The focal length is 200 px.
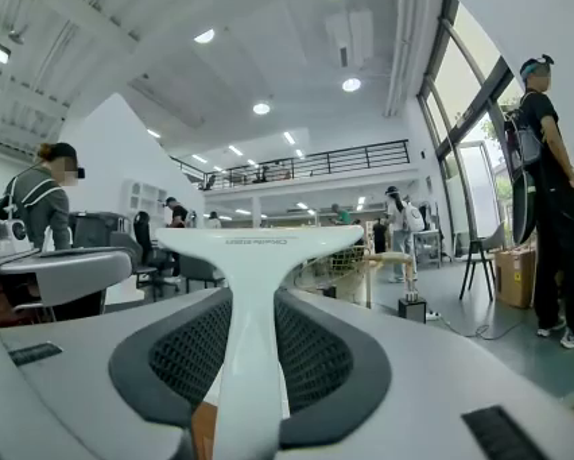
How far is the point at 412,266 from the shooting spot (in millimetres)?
873

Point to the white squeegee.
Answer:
[259, 247]

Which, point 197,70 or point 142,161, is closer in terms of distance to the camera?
point 142,161

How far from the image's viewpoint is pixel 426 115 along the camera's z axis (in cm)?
441.7

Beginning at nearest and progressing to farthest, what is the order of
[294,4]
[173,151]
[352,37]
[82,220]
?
[82,220] < [294,4] < [352,37] < [173,151]

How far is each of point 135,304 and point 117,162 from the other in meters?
3.270

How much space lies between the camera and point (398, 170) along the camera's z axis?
17.826ft

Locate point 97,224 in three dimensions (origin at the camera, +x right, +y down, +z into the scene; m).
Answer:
(-2.186, 0.048, 1.799)

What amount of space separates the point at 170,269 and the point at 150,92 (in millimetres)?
6067

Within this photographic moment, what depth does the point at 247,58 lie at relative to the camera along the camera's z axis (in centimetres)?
411.6

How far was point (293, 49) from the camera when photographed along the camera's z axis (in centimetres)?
394.4

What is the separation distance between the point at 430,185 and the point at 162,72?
807.7cm

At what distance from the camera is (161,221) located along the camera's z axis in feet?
12.489

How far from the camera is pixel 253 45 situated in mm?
3719

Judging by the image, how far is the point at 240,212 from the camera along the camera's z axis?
23.876ft

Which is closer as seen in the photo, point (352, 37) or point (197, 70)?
point (352, 37)

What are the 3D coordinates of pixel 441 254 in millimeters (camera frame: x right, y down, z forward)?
(3402, 661, 4123)

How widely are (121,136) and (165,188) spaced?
4.946 feet
